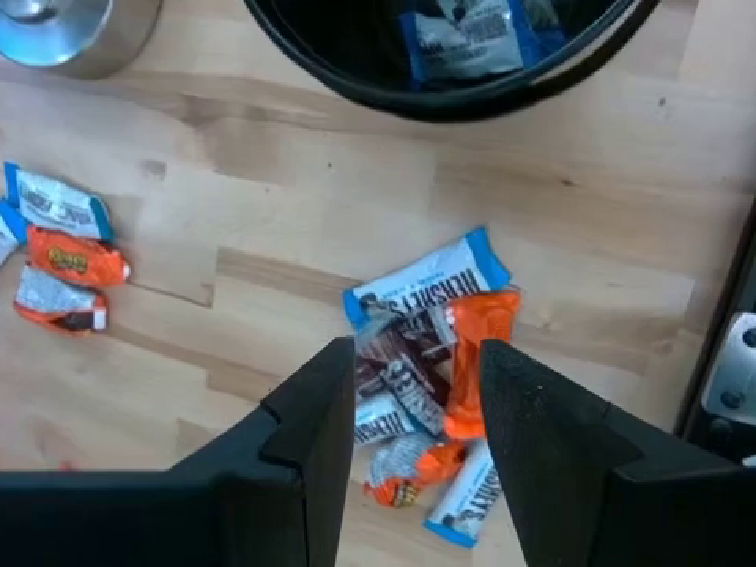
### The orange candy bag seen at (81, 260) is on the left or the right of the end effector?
Left.

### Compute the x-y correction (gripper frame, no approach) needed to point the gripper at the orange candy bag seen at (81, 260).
21.4 cm left, then 5.2 cm down.

